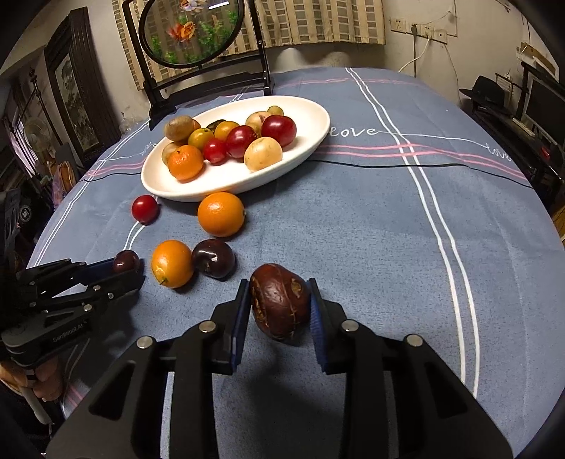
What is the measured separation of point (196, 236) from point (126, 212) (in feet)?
0.467

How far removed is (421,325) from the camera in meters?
0.106

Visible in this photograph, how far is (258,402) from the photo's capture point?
9.6 centimetres

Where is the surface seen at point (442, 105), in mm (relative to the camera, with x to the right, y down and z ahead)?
(334, -258, 295)

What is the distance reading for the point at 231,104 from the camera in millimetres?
333

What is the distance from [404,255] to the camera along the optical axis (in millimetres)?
140

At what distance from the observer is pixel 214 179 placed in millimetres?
233

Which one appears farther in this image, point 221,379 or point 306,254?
point 306,254

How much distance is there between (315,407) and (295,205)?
0.157 metres

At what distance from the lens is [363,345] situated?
0.064 meters

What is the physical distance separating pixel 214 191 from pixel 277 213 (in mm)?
58

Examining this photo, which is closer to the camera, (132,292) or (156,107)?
(132,292)

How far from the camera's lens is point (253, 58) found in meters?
0.414

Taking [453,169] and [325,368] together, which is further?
[453,169]

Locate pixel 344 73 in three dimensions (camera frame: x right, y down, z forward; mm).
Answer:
(175, -424, 454)

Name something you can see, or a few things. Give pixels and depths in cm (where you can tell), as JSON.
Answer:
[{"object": "dark plum", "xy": [214, 258], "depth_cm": 14.3}, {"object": "stand", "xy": [201, 46]}, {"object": "smaller orange fruit", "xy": [172, 263], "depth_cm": 13.9}, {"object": "wrinkled dark brown fruit", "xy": [279, 307], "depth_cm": 9.4}, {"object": "white plate", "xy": [226, 184], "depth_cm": 17.3}, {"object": "red tomato", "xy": [145, 208], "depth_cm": 20.4}]

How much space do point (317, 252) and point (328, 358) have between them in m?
0.097

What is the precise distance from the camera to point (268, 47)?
75.2cm
